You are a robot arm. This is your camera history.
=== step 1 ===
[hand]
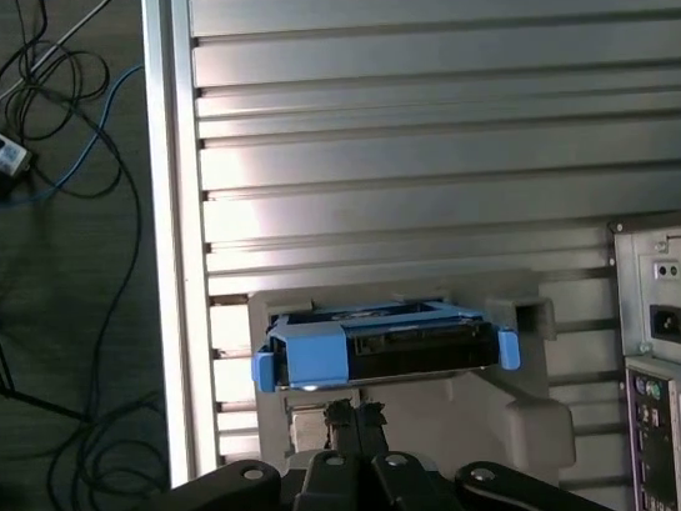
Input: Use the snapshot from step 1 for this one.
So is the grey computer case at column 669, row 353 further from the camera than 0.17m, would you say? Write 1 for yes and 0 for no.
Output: 1
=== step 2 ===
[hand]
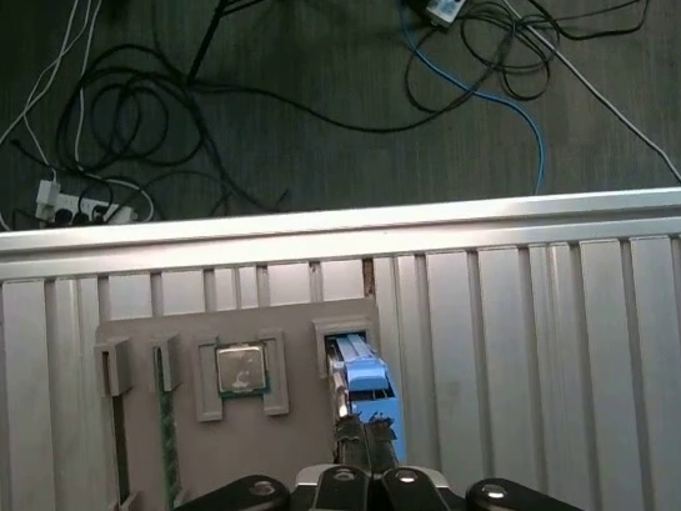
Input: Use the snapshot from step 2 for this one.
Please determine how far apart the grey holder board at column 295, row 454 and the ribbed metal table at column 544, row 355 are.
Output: 0.198m
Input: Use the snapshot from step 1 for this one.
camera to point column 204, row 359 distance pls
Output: 0.363m
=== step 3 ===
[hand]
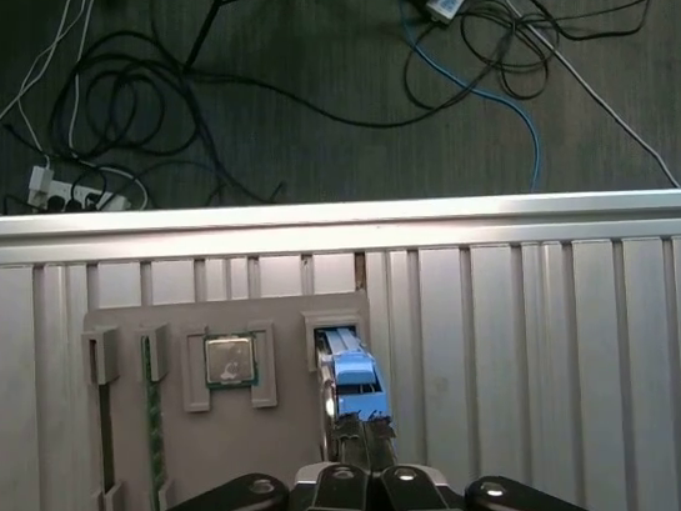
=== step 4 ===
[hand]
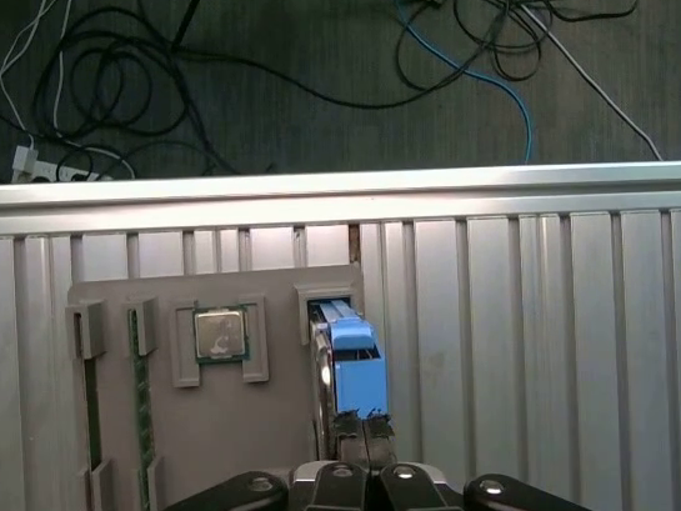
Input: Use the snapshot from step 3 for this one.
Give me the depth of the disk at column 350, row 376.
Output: 0.205m
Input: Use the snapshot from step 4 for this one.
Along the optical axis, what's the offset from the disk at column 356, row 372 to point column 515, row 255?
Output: 0.171m
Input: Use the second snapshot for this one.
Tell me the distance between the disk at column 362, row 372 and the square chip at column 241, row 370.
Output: 0.155m
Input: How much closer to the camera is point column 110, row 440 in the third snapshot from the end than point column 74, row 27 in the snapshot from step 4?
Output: 0.800m
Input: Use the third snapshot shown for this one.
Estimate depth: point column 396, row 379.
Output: 0.370m
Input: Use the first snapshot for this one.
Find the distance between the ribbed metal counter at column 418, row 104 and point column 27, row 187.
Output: 1.133m
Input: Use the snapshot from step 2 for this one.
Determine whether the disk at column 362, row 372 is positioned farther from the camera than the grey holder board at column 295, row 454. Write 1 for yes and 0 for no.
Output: 0
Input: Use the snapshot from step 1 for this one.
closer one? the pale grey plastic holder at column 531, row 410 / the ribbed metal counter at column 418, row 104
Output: The pale grey plastic holder
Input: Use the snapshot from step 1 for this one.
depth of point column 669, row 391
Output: 0.328m
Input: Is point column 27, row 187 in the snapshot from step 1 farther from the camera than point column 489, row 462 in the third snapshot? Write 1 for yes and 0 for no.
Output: 1
